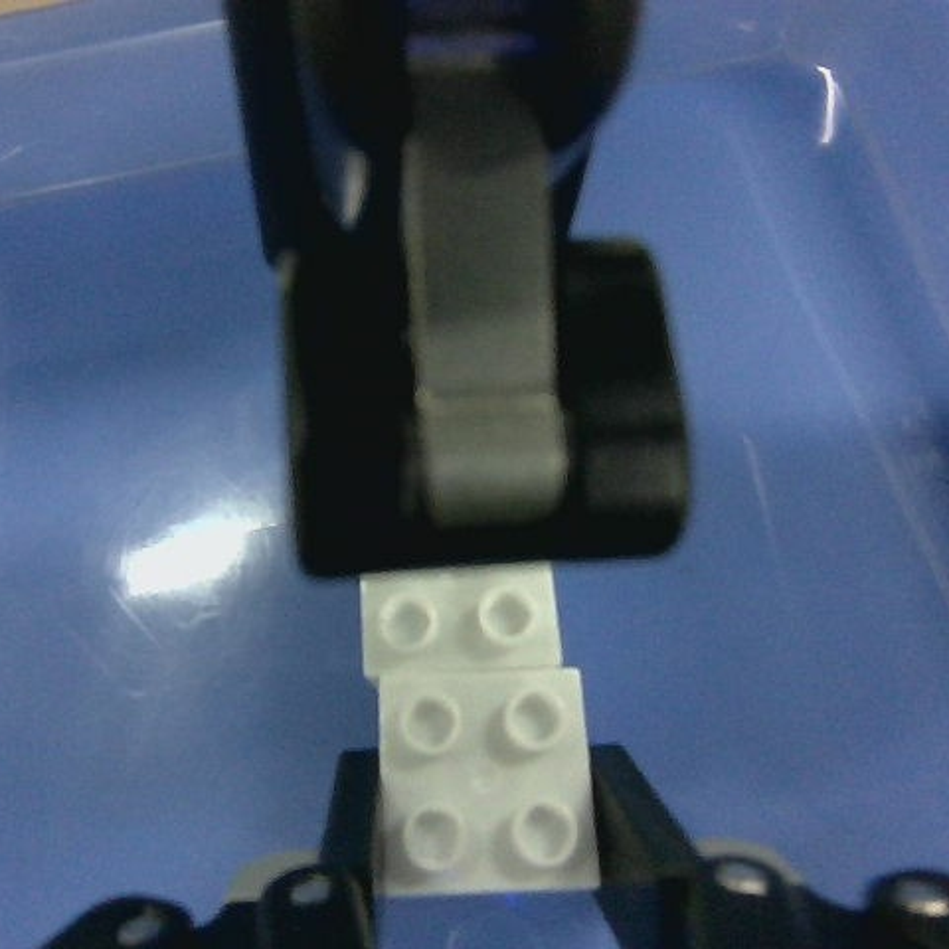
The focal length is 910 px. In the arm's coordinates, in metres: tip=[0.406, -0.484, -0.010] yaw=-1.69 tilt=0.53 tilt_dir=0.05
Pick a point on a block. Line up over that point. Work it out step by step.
Block: pixel (483, 750)
Spot straight below the gripper: (485, 811)
Error right in the picture ≈ 0.001 m
Error up in the picture ≈ 0.007 m
Picture right, in the arm's axes = (cos(yaw), sin(yaw)) = (cos(-1.69), sin(-1.69)) = (-0.119, -0.993)
Picture up, in the arm's axes = (-sin(yaw), cos(yaw)) = (0.993, -0.119)
Move = error right * picture right + error up * picture up = 0.001 * (-0.119, -0.993) + 0.007 * (0.993, -0.119) = (0.007, -0.002) m
Goal = tip + move = (0.406, -0.484) + (0.007, -0.002) = (0.413, -0.486) m
Length of the move = sqrt(0.007^2 + (-0.002)^2) = 0.007 m
Lined up before moving (within 0.02 m)? 0.007 < 0.02, so yes
